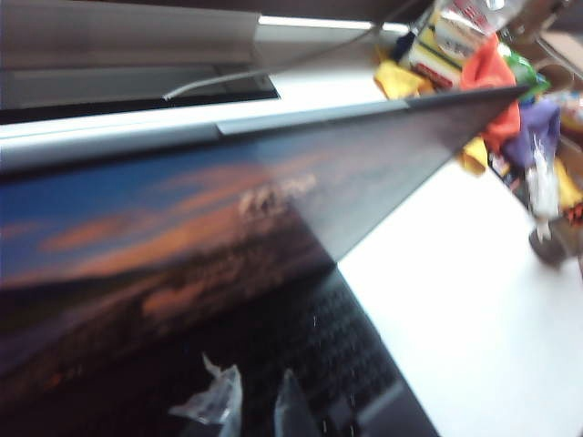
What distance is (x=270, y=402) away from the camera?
33.0cm

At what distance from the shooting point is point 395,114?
0.173 m

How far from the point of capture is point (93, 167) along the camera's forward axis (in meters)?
0.103

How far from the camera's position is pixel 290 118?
0.136 meters

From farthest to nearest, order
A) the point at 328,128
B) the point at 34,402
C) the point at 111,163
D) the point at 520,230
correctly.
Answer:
the point at 520,230, the point at 34,402, the point at 328,128, the point at 111,163

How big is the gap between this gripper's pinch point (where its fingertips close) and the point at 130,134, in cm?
6.9

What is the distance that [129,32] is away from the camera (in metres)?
0.458

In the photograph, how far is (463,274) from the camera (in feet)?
1.820

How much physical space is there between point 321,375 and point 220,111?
315mm

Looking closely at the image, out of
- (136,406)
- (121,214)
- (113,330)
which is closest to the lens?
(121,214)

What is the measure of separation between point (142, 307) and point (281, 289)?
0.179m

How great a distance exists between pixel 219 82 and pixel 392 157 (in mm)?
357

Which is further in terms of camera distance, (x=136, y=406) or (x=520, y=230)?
(x=520, y=230)

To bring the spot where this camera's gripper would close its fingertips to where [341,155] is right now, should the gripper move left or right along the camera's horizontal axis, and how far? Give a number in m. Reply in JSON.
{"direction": "right", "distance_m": 0.028}

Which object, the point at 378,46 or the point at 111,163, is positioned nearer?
the point at 111,163

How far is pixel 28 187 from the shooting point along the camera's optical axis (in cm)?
9.7

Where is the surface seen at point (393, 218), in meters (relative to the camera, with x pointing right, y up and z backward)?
(0.125, 0.001, -0.546)

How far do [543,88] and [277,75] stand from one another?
1.648ft

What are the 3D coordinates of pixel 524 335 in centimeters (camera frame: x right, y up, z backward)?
(29.8, -15.4, -55.2)

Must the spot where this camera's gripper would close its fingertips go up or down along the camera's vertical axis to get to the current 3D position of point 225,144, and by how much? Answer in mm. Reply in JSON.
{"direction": "up", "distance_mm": 61}

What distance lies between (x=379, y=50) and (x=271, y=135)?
698 millimetres

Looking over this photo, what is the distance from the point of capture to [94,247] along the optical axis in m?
0.136

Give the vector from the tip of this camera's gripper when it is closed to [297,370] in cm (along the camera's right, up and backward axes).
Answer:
(0.8, -9.1, -25.8)

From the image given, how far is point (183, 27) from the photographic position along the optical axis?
1.619ft

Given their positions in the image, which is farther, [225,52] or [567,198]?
[567,198]

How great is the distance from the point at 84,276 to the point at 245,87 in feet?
1.405

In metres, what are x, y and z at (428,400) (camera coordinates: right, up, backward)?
(0.133, -0.186, -0.428)
